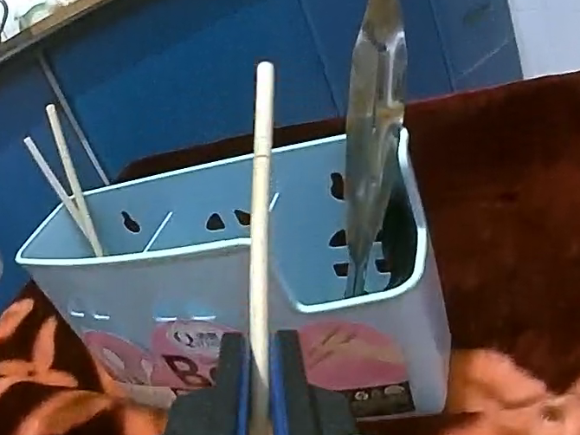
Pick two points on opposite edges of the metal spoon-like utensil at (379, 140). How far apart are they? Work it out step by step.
Actual size: about 2.1 cm
Edges: (346, 137), (398, 142)
Apparent size = sqrt((398 - 346)^2 + (142 - 137)^2) = 52 px
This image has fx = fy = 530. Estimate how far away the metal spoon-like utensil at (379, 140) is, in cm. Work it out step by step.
Depth = focal length * actual size / apparent size = 530 * 2.1 / 52 = 21.4 cm
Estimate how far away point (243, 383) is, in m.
0.10
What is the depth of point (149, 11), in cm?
77.3
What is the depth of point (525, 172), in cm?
32.5
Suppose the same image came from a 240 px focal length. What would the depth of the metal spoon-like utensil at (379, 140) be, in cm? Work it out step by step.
Depth = focal length * actual size / apparent size = 240 * 2.1 / 52 = 9.7 cm
